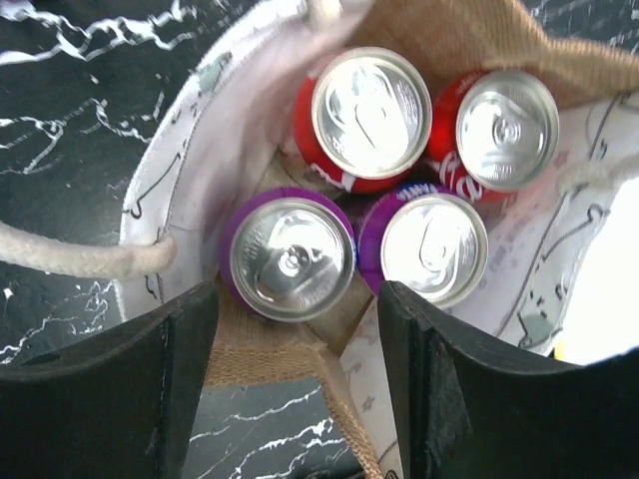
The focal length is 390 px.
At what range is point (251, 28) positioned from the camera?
0.12 metres

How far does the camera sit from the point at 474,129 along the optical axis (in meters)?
0.18

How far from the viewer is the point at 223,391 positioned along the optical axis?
11.39 inches

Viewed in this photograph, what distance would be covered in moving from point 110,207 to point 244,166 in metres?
0.10

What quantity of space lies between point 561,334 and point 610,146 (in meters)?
0.08

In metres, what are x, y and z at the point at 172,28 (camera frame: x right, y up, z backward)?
(-0.097, 0.141, -0.256)

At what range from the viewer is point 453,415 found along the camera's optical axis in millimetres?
74

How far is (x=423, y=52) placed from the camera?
0.663ft

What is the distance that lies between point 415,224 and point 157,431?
0.13m

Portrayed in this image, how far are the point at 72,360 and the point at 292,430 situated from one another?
0.26 metres

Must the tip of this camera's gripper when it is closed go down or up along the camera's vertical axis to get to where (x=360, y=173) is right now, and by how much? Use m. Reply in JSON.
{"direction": "up", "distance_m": 0.047}

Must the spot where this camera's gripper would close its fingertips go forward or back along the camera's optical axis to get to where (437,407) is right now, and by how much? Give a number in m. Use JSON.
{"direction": "back", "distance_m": 0.067}

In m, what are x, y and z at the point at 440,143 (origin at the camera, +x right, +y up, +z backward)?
(0.057, 0.047, -0.185)

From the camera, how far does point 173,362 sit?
103mm

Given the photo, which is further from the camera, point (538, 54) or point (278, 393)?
point (278, 393)

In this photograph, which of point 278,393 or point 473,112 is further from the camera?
point 278,393

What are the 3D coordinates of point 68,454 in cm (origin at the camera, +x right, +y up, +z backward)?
(-4.0, -3.3, -6.2)

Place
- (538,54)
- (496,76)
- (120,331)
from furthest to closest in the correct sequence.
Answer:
(496,76), (538,54), (120,331)

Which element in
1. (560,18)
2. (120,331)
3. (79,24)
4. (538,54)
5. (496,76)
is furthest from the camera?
(560,18)

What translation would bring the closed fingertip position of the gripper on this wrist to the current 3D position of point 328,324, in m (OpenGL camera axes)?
(0.015, -0.044, -0.143)

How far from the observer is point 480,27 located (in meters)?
0.15

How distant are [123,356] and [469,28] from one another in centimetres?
17.2

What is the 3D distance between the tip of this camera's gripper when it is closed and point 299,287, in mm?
24

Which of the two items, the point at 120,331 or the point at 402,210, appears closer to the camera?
the point at 120,331

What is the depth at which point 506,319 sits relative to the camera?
0.17m

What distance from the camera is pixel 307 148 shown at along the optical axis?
0.574 ft

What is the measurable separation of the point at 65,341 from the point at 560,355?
0.37 metres
